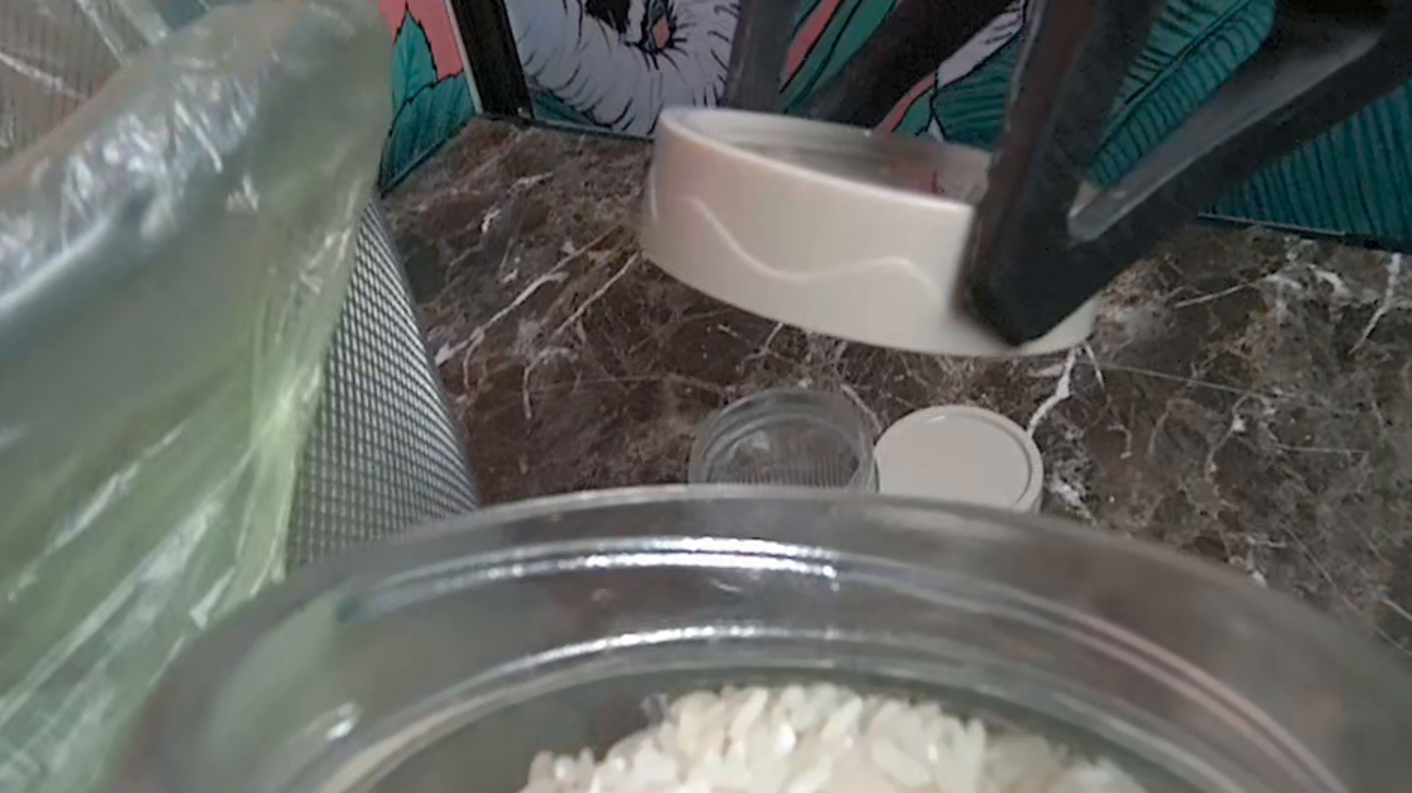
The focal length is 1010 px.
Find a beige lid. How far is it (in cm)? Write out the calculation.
Pixel: (807, 218)
Edge pixels: (647, 199), (965, 252)
Apparent size = sqrt((965 - 647)**2 + (252 - 199)**2) = 322 px
Actual size ~ 4.9 cm
Depth = focal length * actual size / apparent size = 1010 * 4.9 / 322 = 15.4 cm
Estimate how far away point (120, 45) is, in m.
0.292
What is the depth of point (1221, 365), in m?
0.523
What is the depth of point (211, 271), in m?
0.159
